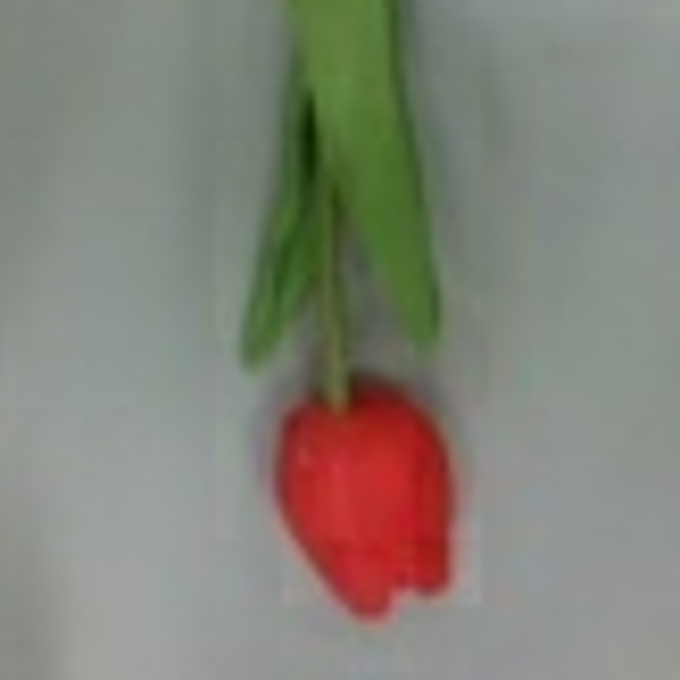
(1) At which pixel can you see the red bloom, and how far away, in millimeters? (Use skip if it's out of view.)
Solution: 369,501, 228 millimetres
